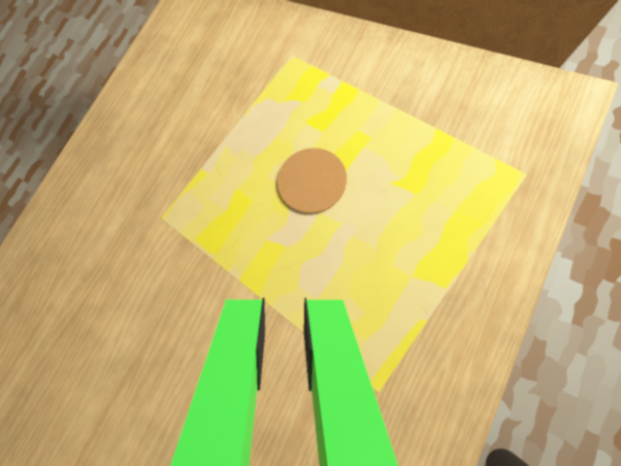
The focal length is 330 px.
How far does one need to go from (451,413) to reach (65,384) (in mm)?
446

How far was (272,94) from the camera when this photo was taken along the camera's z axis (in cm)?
45.7

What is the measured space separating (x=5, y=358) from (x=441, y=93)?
661mm

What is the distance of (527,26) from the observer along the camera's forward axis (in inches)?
26.24

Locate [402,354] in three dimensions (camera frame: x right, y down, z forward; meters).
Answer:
(0.095, 0.130, 0.361)

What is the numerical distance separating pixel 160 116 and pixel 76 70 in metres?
1.36

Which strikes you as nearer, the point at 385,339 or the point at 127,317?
the point at 385,339

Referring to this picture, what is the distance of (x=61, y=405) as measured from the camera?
1.233ft

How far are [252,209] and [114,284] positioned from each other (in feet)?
0.68

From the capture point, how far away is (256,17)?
494 mm

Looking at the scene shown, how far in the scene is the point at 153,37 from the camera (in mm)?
505

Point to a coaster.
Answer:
(311, 180)

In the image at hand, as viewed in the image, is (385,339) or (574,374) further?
(574,374)

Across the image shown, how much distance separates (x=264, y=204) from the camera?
16.44 inches

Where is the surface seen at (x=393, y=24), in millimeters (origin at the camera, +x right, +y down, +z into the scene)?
(185, -478, 777)

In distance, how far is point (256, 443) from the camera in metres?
0.35

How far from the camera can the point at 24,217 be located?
44.5 centimetres
